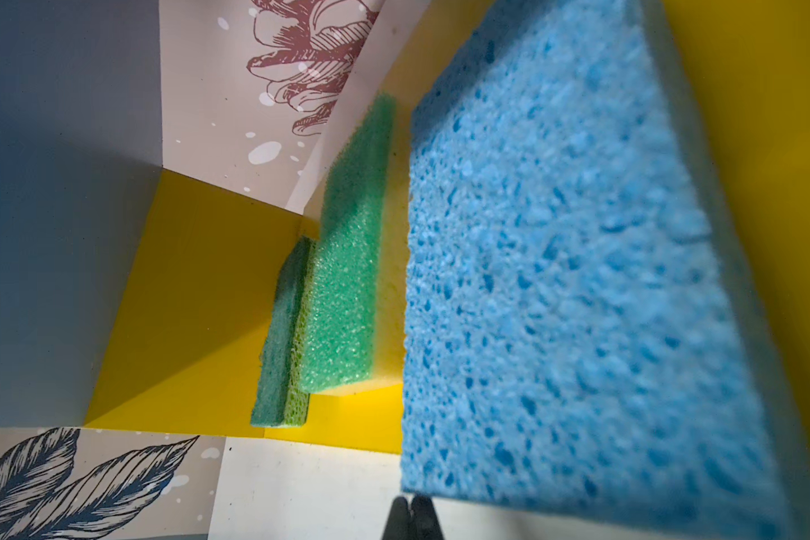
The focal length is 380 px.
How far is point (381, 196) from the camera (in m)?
0.147
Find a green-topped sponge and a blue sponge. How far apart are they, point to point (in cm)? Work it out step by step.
Green-topped sponge: pixel (281, 405), depth ≈ 22.0 cm
Blue sponge: pixel (596, 389), depth ≈ 5.7 cm
Difference across the image ≈ 11.2 cm
Depth difference = 22.0 - 5.7 = 16.3 cm
Straight-line distance = √(difference across the image² + depth difference²) = √(11.2² + 16.3²) = 19.8 cm
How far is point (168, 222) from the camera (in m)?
0.304
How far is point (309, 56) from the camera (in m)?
0.412
